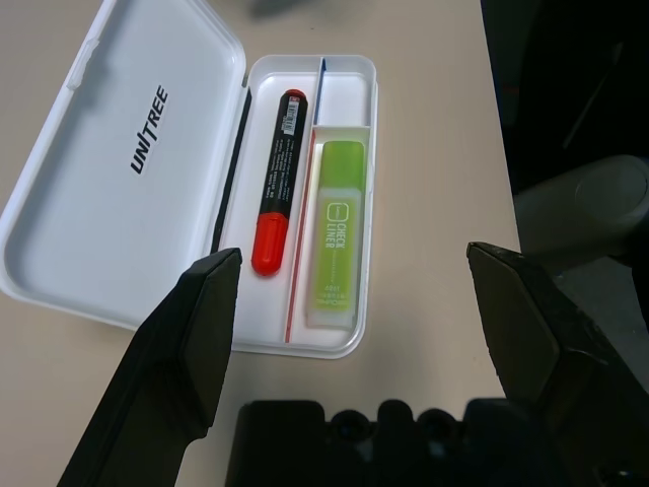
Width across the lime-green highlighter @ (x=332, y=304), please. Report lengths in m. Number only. 0.025
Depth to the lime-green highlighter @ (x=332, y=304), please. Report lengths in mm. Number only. 200
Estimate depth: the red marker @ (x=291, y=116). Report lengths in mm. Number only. 247
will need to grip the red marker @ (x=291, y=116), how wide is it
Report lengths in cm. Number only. 1.6
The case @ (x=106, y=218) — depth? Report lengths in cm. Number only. 17.5
